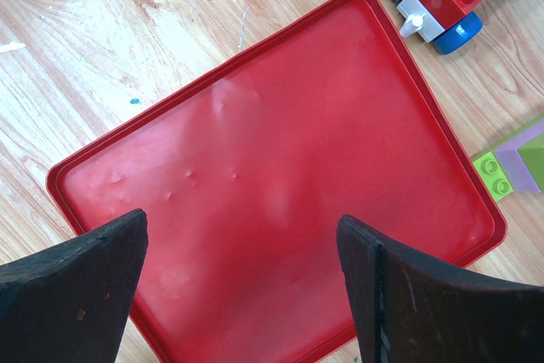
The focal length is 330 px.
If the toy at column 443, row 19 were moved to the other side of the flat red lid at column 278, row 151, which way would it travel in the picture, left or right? Left
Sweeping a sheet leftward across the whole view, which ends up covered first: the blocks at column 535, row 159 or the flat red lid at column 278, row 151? The blocks
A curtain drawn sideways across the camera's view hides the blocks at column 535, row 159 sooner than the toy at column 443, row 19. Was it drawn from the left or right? Right
